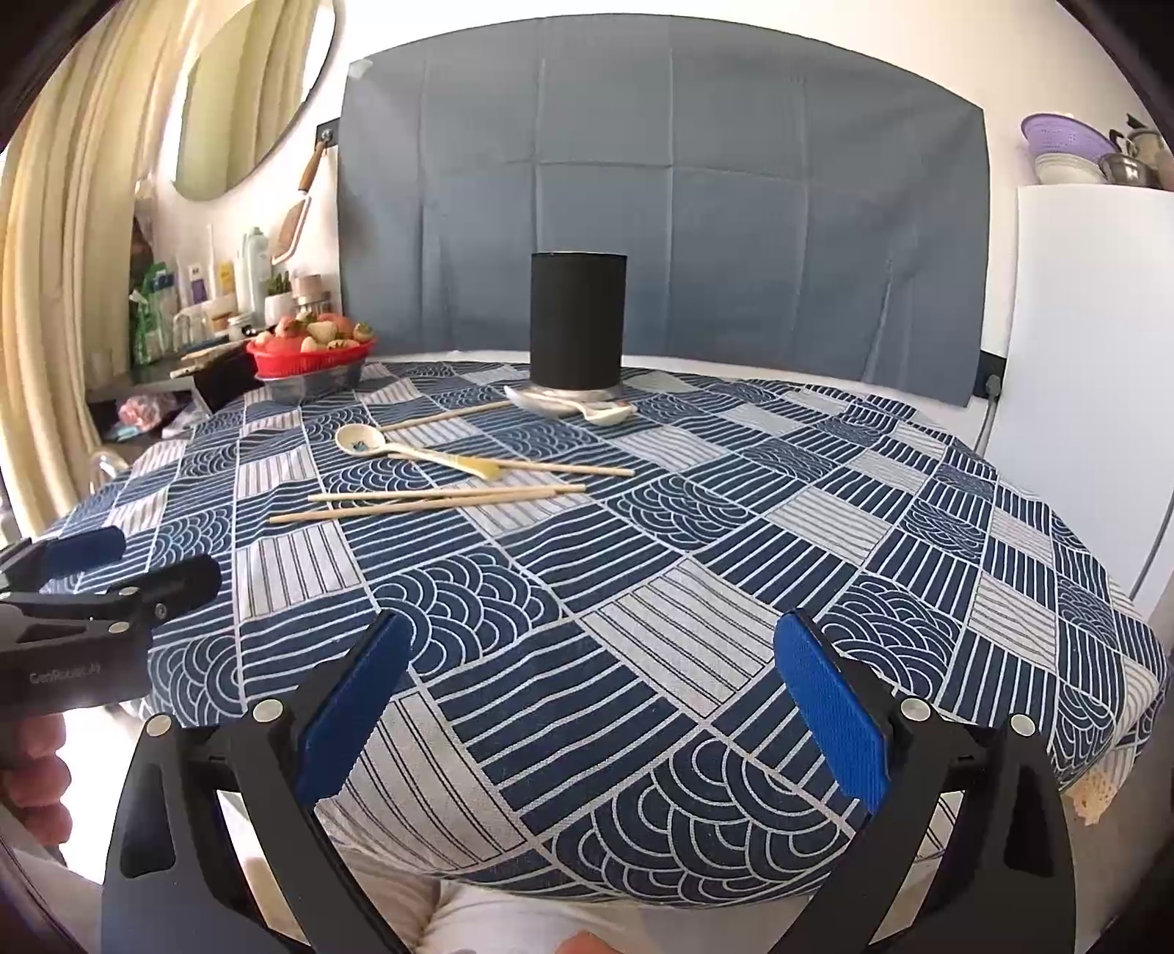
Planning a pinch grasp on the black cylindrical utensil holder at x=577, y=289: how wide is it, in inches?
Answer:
3.9
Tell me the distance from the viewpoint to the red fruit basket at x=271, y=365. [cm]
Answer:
42.2
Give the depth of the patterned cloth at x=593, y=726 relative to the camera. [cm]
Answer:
14.2
